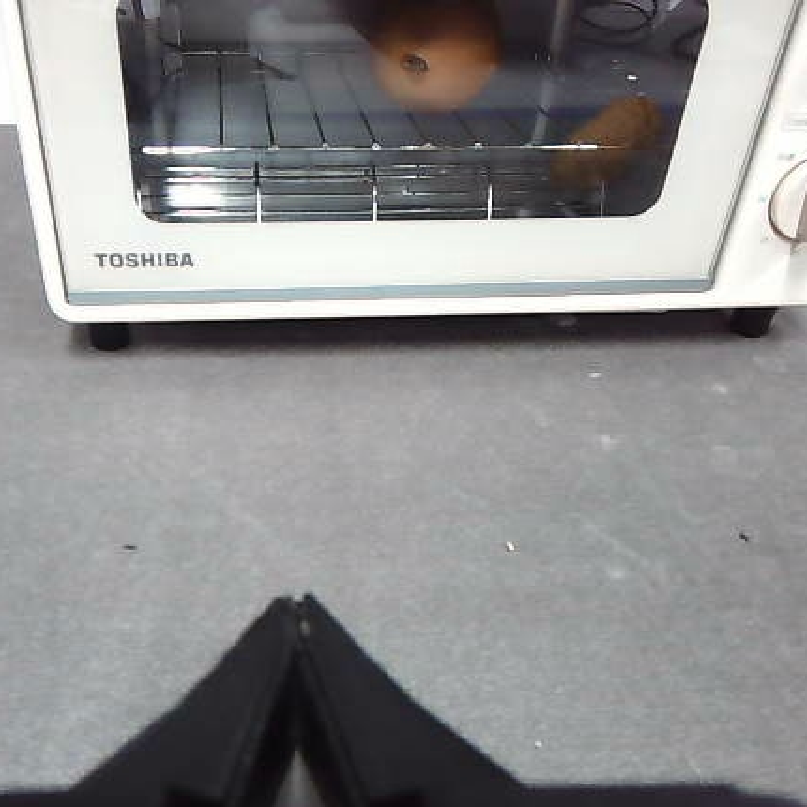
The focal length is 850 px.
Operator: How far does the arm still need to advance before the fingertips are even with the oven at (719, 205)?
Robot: Roughly 27.9 cm.
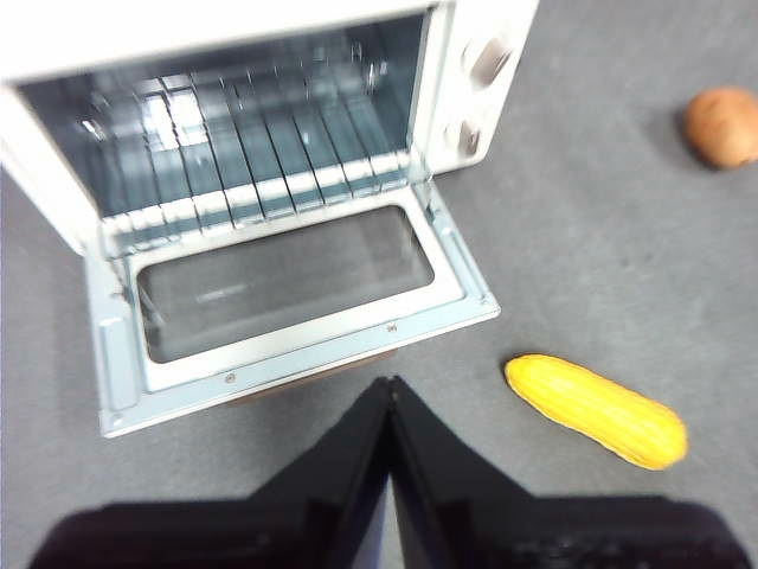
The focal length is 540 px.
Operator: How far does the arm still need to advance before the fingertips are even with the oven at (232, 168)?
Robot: Roughly 35.6 cm.
